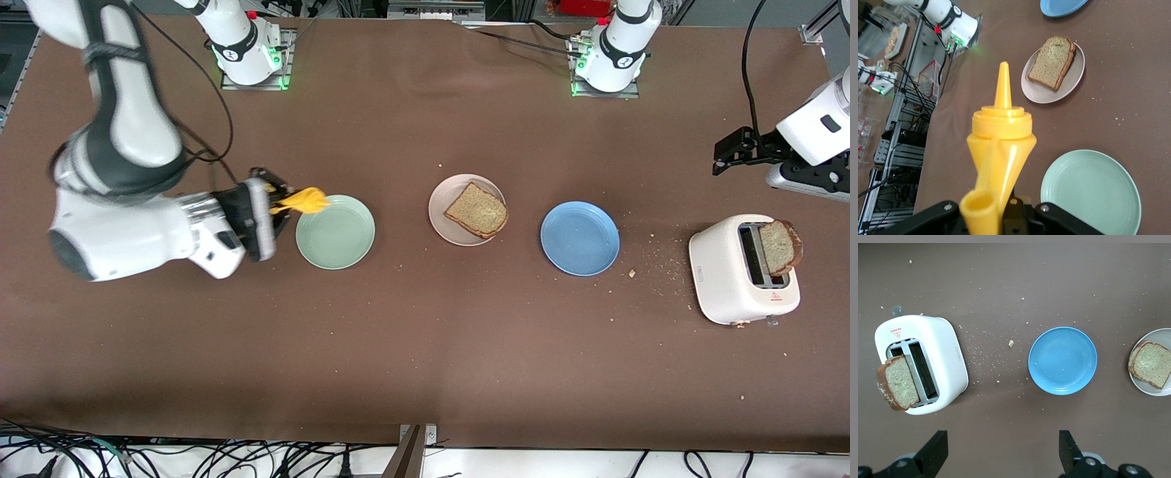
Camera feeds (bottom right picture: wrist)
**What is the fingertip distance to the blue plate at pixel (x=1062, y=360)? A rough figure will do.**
43 cm in a straight line.

